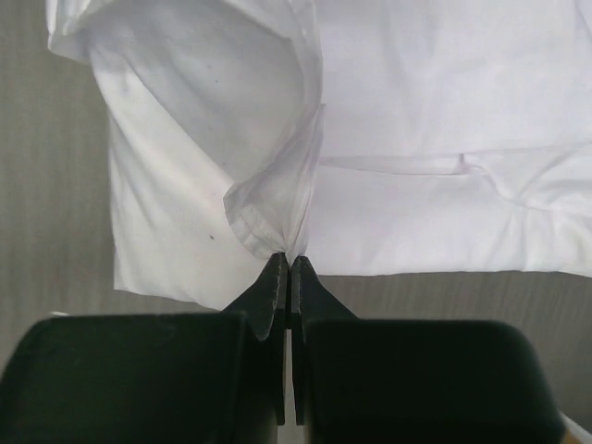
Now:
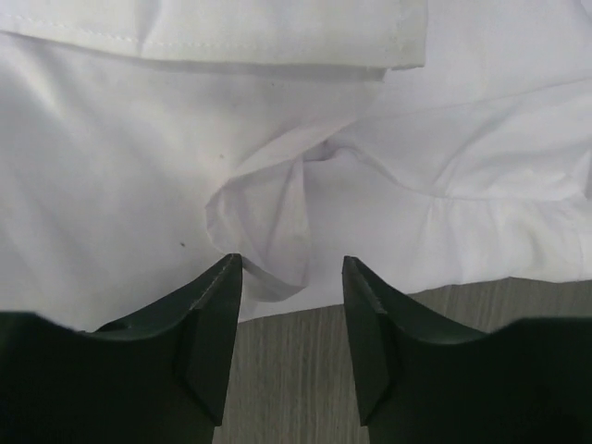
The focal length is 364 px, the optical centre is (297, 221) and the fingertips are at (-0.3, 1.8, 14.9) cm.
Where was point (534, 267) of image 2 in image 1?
[577, 264]
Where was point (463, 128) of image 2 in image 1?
[541, 161]
